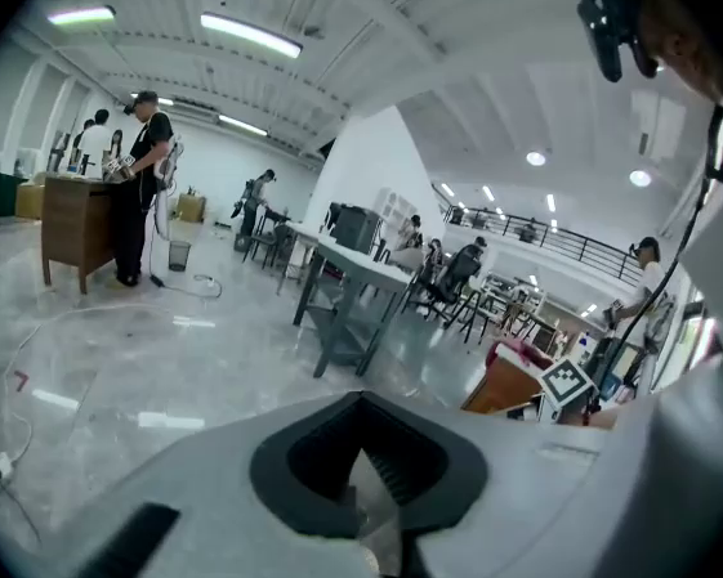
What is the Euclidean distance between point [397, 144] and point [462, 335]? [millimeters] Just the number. 3771
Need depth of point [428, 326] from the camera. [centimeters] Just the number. 221.0
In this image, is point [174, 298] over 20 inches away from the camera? Yep.
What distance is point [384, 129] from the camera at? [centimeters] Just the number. 313.4
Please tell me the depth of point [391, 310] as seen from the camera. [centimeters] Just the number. 124.1
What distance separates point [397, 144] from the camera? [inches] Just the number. 136.5
